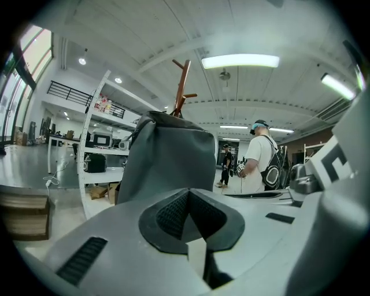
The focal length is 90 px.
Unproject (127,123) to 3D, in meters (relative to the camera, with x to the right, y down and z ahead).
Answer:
(-0.825, -0.328, 1.051)

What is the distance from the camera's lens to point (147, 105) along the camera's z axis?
1332 mm

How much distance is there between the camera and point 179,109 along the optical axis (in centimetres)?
36.5

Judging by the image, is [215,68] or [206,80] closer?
[215,68]

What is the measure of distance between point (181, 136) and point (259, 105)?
298.5 cm

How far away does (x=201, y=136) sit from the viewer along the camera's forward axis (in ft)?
0.861

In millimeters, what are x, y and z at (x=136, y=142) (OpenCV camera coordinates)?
(-121, -11, 196)

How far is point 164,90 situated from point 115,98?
5.052ft

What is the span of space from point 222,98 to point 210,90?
0.501m

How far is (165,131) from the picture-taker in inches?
9.96

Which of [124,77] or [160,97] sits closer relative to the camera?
[160,97]

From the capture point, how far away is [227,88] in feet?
5.116

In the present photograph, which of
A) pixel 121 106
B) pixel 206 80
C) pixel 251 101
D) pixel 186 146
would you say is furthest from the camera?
pixel 251 101

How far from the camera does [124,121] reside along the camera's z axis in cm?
101.6

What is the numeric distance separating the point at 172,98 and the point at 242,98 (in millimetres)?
2128

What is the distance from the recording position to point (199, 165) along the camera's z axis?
9.22 inches

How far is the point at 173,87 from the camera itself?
2201 millimetres
